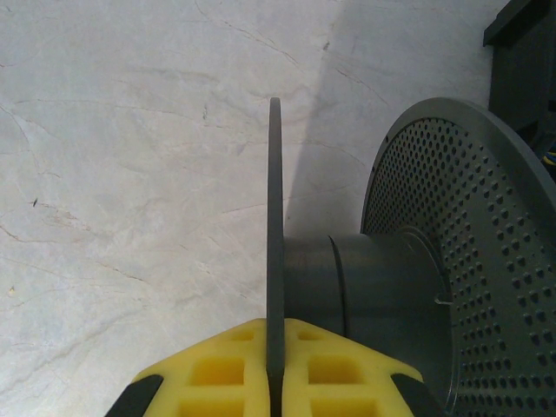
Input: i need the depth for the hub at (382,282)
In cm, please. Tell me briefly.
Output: Roughly 14.3 cm from the viewpoint.
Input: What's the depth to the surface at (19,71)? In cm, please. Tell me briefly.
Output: 28.2 cm or so.
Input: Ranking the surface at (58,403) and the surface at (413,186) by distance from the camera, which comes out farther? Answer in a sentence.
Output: The surface at (58,403) is further.
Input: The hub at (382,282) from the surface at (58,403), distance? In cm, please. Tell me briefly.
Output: Straight line: 26.1 cm.
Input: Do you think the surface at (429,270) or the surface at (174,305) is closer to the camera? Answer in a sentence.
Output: It's the surface at (429,270).
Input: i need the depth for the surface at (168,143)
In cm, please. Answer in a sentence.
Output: Its depth is about 27.4 cm.
